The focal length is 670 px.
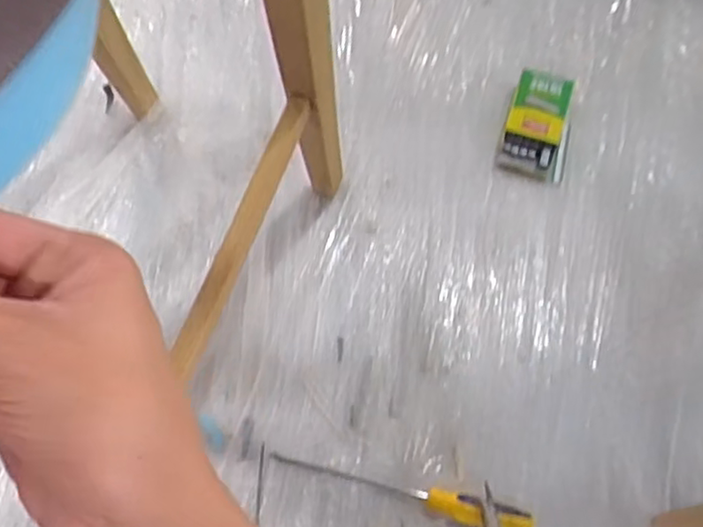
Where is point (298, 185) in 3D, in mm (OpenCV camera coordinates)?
(-71, -105, 894)

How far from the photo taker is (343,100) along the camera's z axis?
96.2 centimetres

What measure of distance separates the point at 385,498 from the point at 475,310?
247mm

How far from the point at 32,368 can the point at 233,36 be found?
905mm

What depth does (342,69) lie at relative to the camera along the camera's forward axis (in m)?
0.98

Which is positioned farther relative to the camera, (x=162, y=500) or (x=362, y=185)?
(x=362, y=185)

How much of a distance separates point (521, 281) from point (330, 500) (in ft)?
1.16

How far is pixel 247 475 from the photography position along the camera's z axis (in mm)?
738

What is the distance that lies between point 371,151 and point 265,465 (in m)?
0.44

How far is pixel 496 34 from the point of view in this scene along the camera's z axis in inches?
39.41

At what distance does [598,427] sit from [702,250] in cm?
30.6

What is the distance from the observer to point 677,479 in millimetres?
744

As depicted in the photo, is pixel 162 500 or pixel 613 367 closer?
pixel 162 500

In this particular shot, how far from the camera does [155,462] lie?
19.8 cm

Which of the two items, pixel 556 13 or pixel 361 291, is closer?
pixel 361 291

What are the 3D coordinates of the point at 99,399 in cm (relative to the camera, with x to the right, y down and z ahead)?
(-7.3, 3.9, 19.3)

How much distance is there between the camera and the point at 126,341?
0.687 feet

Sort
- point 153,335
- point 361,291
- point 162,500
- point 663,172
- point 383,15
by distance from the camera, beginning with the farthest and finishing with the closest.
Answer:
point 383,15
point 663,172
point 361,291
point 153,335
point 162,500

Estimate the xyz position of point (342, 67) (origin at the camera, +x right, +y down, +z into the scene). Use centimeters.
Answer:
(-1.3, -28.9, 98.5)

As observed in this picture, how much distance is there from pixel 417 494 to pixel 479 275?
0.28m

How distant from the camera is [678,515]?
833 millimetres

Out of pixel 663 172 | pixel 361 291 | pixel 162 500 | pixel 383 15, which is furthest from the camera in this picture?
pixel 383 15

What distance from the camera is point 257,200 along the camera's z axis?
0.62m
